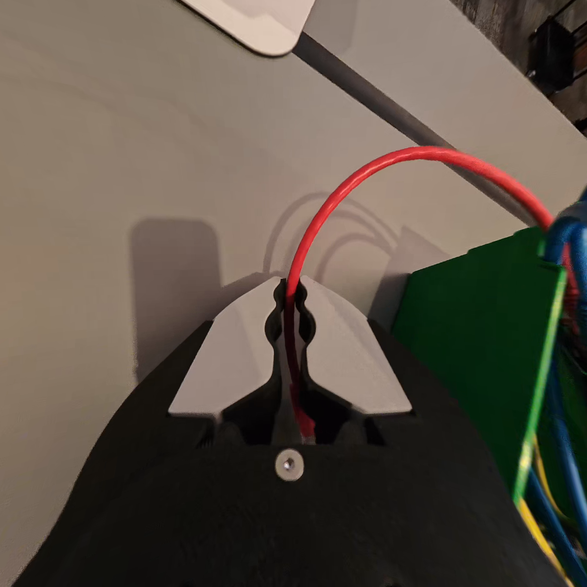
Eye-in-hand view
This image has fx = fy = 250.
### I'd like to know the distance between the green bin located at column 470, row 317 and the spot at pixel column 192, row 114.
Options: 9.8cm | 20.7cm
20.7cm

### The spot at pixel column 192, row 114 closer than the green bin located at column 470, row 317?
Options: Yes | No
No

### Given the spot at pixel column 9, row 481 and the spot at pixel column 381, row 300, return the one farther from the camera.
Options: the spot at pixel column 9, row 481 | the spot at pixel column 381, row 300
the spot at pixel column 381, row 300

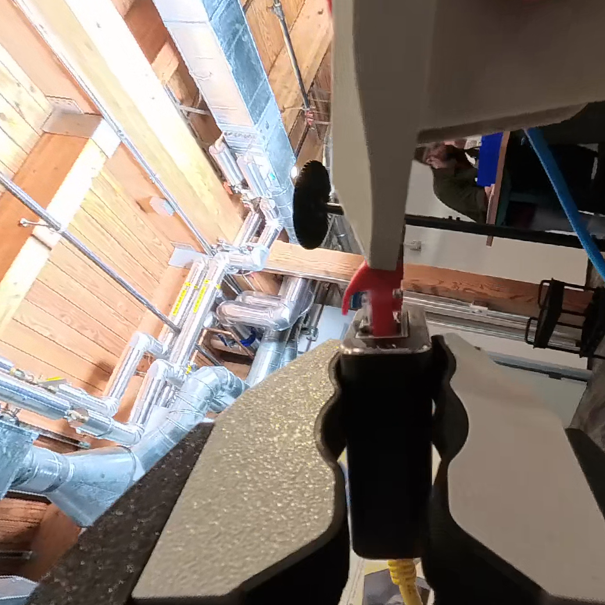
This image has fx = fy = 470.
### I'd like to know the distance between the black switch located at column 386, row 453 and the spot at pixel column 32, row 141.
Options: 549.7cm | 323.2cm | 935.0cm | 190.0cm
323.2cm

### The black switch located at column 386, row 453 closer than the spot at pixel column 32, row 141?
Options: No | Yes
Yes

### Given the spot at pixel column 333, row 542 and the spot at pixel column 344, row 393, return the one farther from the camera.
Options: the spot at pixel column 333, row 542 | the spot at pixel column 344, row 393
the spot at pixel column 344, row 393

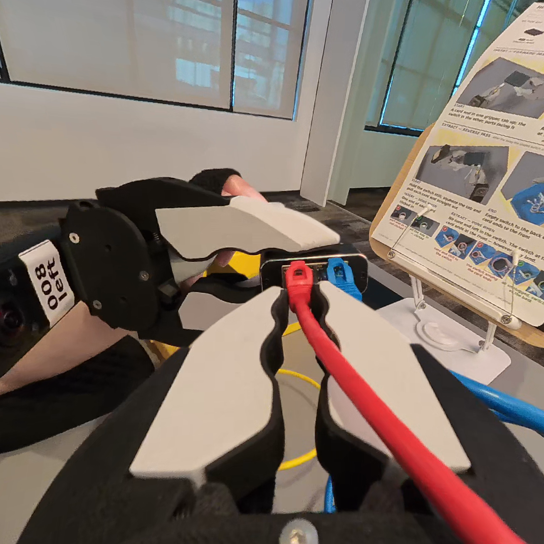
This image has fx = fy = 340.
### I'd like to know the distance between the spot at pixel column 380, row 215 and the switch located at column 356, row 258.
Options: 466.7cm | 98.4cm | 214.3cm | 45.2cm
45.2cm

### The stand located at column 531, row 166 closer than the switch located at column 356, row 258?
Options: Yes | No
No

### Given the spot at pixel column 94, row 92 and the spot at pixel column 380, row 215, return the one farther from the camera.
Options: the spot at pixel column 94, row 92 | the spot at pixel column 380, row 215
the spot at pixel column 94, row 92

